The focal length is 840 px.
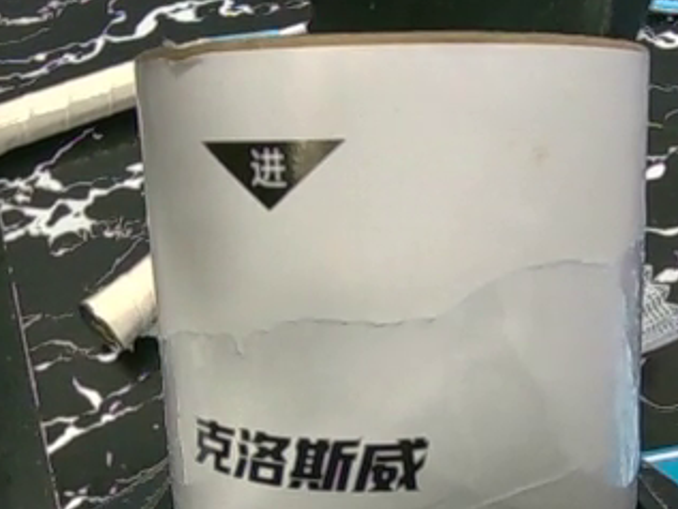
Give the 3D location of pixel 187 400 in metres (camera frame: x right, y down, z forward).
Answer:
(-0.016, 0.016, 0.089)

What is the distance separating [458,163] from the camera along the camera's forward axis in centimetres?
7.5

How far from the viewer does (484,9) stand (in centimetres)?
10.5

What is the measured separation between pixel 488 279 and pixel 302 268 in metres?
0.017

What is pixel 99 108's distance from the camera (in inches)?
20.91

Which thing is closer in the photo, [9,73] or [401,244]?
[401,244]

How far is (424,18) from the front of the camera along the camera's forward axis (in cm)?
11.2

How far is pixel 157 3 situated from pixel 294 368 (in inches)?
22.60

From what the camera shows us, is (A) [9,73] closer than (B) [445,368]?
No

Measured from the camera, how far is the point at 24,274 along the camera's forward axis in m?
0.474

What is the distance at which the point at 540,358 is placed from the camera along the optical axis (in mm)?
80

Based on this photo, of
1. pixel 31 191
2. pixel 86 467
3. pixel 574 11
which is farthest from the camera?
pixel 31 191

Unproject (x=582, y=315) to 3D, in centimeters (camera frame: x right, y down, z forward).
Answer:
(2.5, 0.6, 8.2)

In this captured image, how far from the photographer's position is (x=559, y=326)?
0.081m

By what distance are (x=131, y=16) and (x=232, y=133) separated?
0.561m

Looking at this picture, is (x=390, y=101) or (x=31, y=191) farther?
(x=31, y=191)

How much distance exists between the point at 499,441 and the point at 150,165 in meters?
0.045

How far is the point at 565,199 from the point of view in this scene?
0.079 metres

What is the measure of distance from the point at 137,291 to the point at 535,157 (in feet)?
1.221

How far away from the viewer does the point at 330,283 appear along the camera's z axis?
7.6cm

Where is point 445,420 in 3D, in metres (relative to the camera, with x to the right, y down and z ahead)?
(0.010, 0.016, 0.078)

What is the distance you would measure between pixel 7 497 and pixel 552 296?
387 millimetres

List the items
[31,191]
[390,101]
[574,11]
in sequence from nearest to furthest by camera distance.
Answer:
1. [390,101]
2. [574,11]
3. [31,191]
